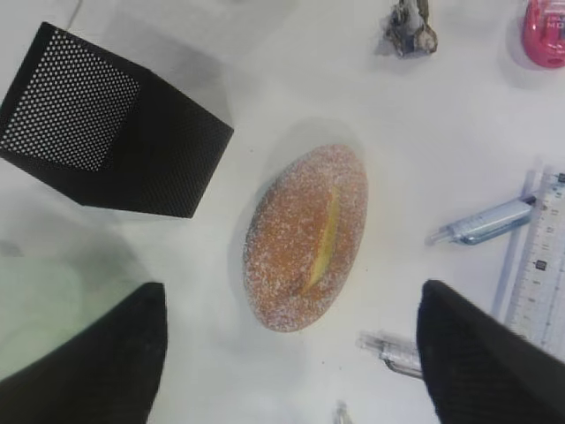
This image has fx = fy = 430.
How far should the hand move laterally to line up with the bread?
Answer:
right 0.3 in
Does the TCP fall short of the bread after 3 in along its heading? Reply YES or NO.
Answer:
YES
